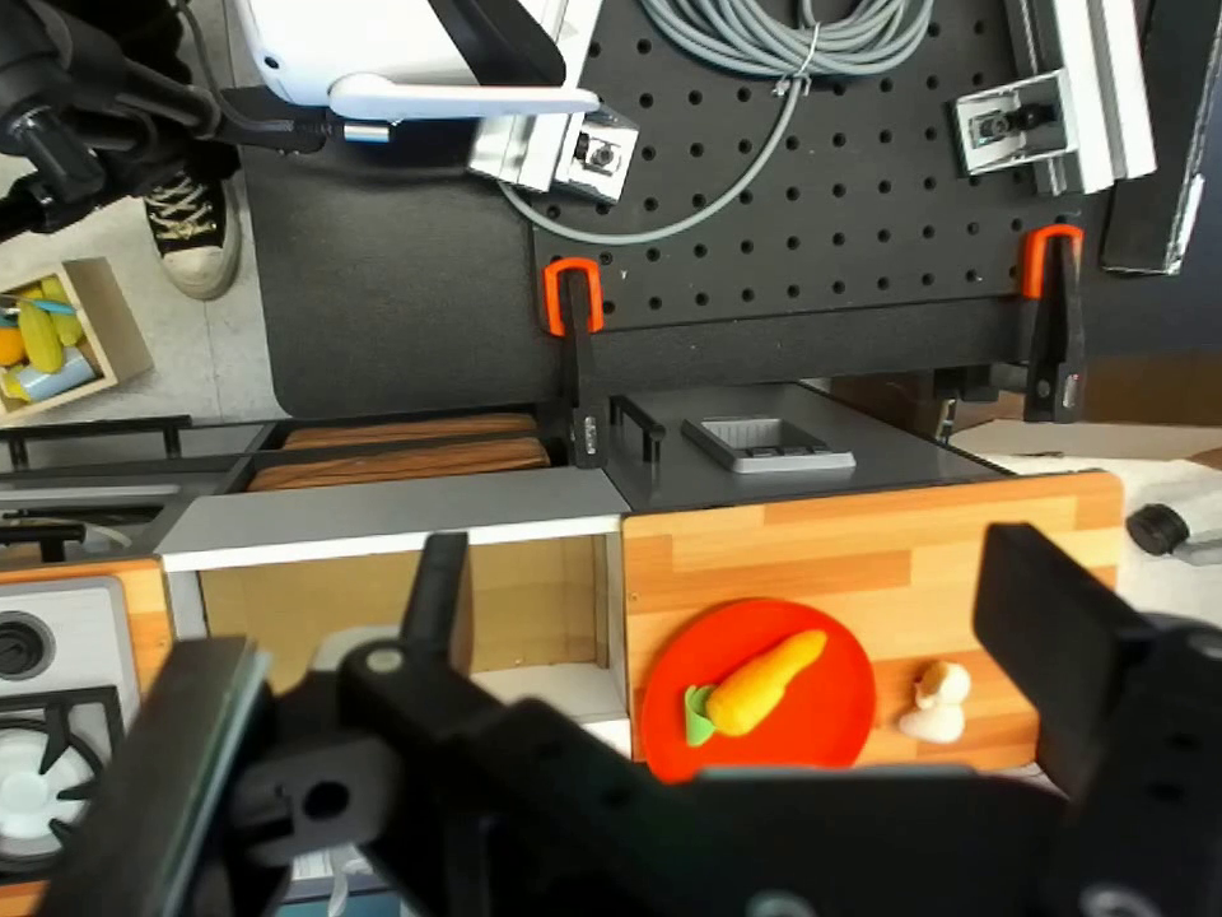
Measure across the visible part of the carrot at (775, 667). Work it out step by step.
True span ≈ 11.1 cm
Edge pixels: (714, 729), (814, 629)
Span in the image = √((814 - 714)² + (729 - 629)²) = 141 px
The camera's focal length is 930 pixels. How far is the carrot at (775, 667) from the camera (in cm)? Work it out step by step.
Depth = focal length × true span / span in the image = 930 × 11.1 / 141 = 73.2 cm
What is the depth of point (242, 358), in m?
1.20
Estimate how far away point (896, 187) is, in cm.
60.1
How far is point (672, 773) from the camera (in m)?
0.74
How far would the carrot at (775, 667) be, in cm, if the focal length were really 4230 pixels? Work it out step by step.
Depth = focal length × true span / span in the image = 4230 × 11.1 / 141 = 333.0 cm
